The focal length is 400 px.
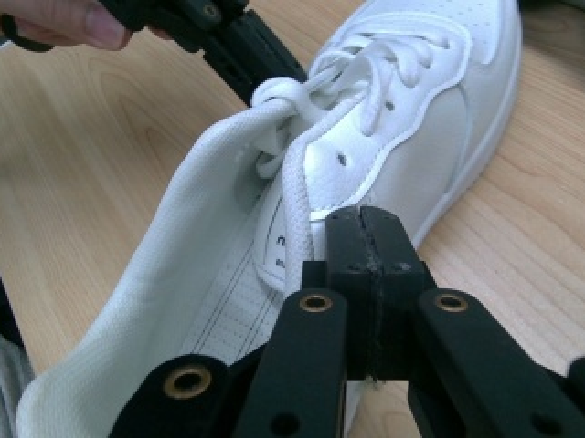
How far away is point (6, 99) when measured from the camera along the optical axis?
35.4 centimetres

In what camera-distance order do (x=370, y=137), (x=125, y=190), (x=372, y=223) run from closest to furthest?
(x=372, y=223)
(x=370, y=137)
(x=125, y=190)

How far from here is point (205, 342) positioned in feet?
0.562

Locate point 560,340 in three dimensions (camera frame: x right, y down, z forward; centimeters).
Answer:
(10.8, 4.9, 15.1)

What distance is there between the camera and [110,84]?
320 mm

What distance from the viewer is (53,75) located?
350mm

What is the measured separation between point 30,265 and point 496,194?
273 mm

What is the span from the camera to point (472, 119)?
167mm

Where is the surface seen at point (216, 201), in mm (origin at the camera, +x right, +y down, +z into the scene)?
(-26, -6, 144)

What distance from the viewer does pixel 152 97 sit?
29.8 centimetres

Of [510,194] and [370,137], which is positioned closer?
[370,137]

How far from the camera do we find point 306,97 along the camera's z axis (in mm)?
146

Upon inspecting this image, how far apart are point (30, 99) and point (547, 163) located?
1.252 feet

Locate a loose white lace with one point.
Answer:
(293,214)

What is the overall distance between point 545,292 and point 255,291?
124 millimetres

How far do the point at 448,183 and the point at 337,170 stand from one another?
0.223ft

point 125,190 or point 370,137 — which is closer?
point 370,137

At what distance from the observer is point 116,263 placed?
23.8cm
